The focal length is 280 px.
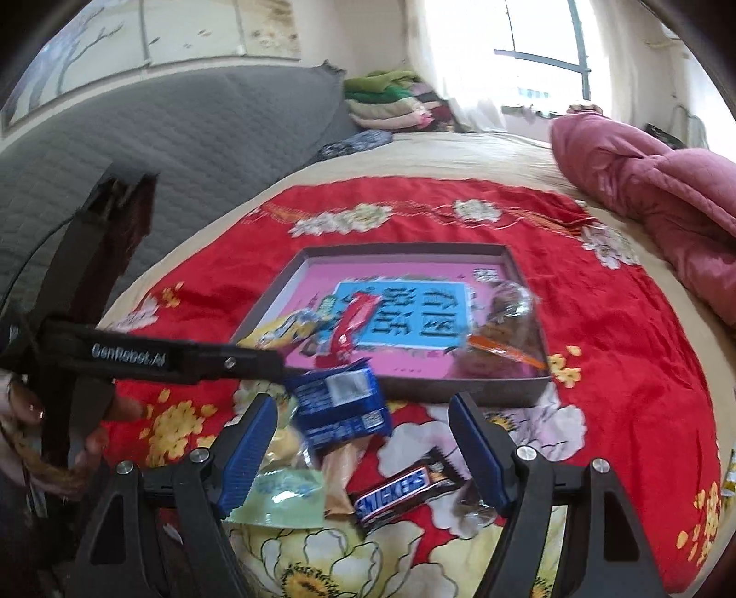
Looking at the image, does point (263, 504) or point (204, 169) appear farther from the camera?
point (204, 169)

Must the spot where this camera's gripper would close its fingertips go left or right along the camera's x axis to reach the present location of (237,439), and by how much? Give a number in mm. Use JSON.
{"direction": "left", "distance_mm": 44}

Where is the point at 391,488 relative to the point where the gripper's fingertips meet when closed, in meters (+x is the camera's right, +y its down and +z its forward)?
(0.016, 0.074, 0.035)

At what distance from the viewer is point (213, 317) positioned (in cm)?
37.5

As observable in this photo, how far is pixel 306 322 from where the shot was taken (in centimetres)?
29.7

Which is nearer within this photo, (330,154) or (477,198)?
(477,198)

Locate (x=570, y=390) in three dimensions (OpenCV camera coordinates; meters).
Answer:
(0.184, 0.061, 0.198)

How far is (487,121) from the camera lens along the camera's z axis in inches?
73.18

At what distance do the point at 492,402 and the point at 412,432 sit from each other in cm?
7.0

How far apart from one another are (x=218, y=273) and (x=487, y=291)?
1.345 feet

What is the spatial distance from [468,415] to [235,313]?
35.1cm

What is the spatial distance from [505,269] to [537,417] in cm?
22.2

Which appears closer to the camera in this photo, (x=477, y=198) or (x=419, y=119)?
(x=477, y=198)

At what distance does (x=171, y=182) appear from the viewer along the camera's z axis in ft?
1.924

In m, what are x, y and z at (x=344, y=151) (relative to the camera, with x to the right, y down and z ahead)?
(-0.093, -0.789, 1.138)

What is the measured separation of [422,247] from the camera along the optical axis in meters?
0.375

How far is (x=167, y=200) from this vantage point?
1.924ft

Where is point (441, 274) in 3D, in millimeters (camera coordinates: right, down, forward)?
(101, -62, 359)

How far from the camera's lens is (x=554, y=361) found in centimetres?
22.7

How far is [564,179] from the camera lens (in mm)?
660

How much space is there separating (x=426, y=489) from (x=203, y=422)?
208mm

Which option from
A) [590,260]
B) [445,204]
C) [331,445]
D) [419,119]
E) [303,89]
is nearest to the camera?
[331,445]

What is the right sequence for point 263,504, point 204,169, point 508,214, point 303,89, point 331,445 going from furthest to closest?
point 303,89, point 204,169, point 508,214, point 331,445, point 263,504

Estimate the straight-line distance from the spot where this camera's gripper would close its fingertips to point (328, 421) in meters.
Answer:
0.072

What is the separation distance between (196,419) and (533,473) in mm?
276

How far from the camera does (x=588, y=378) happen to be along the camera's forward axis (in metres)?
0.201

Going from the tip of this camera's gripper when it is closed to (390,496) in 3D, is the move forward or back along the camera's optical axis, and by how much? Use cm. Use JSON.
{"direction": "forward", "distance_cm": 3.0}
